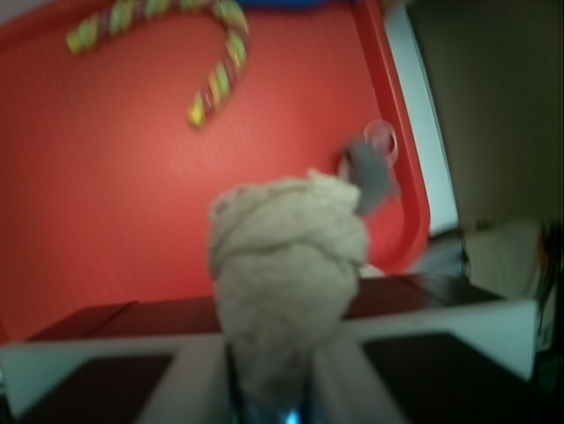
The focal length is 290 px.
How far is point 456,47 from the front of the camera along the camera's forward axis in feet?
0.783

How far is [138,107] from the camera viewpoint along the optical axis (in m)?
0.226

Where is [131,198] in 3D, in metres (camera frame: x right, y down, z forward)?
(-0.109, -0.014, 0.230)

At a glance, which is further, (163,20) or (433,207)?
(433,207)

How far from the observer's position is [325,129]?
253 millimetres

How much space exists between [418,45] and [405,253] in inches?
7.80

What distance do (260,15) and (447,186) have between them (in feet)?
0.769

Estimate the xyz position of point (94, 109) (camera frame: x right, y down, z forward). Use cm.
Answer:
(-13.6, -8.3, 22.1)

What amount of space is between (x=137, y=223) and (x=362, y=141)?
185 millimetres

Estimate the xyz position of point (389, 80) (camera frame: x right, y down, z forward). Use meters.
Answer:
(0.107, -0.119, 0.249)

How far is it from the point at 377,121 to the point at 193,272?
20.9cm

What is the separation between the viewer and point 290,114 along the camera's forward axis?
0.247 meters

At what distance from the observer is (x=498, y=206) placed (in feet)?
0.839

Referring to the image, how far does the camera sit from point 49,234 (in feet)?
0.724

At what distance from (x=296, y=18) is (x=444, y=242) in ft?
0.820

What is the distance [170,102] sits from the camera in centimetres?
23.0

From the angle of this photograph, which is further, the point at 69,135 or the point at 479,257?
the point at 479,257

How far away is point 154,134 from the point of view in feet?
0.753

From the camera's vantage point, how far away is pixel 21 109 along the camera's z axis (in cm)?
21.0

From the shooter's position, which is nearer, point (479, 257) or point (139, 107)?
point (139, 107)

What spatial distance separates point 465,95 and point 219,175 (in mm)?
231
